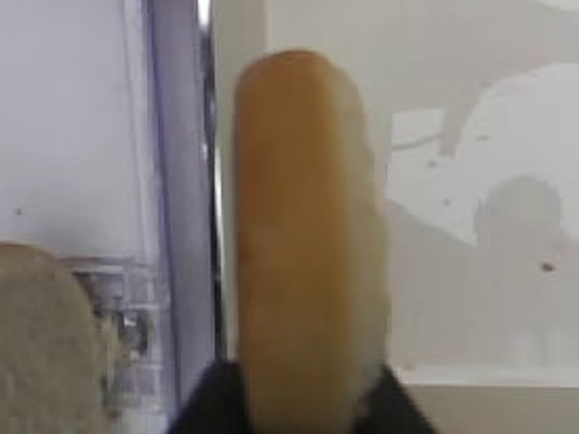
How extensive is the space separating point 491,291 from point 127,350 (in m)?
0.091

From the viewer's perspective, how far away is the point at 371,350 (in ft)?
0.348

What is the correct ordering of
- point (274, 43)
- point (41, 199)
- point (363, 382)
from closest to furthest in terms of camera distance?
point (363, 382)
point (274, 43)
point (41, 199)

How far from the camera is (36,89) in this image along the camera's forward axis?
240 millimetres

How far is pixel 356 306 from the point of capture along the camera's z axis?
0.346 ft

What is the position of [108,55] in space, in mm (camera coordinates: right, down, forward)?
(-42, -37, 236)

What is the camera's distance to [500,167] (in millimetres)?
235

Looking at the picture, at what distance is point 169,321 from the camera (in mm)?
257

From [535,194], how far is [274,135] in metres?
0.132

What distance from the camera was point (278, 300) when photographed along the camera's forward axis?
106 mm

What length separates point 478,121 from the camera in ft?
0.761

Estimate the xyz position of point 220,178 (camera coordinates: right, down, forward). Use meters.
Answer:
(-0.016, -0.009, 0.236)

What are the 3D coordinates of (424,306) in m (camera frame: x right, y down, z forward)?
(0.033, 0.022, 0.249)

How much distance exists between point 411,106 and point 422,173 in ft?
0.053

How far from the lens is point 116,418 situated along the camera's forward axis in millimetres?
267

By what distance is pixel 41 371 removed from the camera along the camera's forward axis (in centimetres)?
22.4

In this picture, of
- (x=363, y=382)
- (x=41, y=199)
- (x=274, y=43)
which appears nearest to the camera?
(x=363, y=382)

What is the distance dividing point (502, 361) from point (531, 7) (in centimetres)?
8.6

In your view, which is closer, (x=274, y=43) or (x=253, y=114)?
(x=253, y=114)

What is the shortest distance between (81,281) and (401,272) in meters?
0.079

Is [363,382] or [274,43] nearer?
[363,382]
